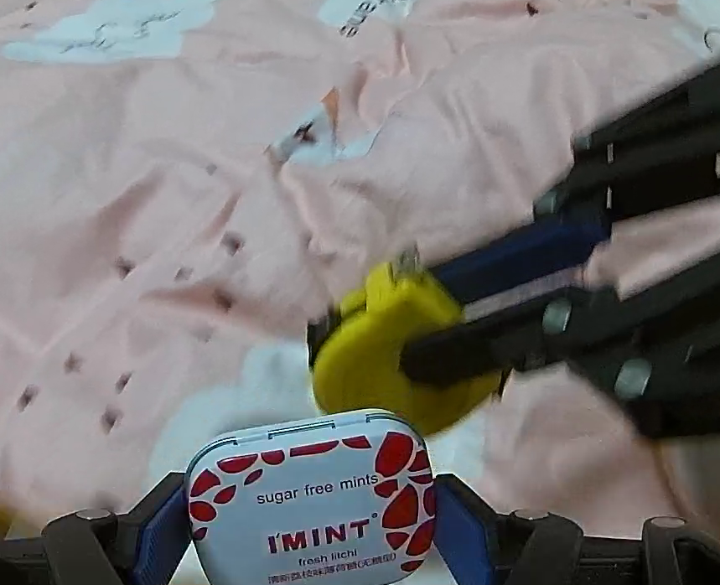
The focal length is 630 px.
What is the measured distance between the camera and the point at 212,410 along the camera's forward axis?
298 millimetres

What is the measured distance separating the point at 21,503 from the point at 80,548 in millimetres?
236

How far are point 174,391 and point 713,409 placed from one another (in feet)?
0.836

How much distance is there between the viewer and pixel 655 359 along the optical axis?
11.7 centimetres

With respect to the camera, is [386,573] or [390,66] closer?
[386,573]

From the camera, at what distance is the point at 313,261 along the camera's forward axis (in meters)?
0.359

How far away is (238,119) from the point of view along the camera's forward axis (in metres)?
0.465

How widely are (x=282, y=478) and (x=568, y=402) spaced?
9.00 inches

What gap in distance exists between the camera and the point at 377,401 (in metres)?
0.179

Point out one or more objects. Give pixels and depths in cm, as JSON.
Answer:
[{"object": "white mint tin", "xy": [313, 511], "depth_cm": 13.2}, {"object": "yellow tape measure", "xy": [383, 350], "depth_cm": 17.5}, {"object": "pink bedspread", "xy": [64, 157], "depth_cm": 41.8}]

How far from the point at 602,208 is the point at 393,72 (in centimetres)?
38.0

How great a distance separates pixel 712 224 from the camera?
31.9cm

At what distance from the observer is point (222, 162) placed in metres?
0.434

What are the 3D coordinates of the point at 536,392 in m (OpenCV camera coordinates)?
(0.096, 0.053, 0.327)

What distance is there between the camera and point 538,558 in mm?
87

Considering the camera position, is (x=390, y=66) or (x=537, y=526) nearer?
(x=537, y=526)

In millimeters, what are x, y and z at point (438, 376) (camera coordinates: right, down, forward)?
(22, 23, 170)

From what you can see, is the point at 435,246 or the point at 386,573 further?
the point at 435,246
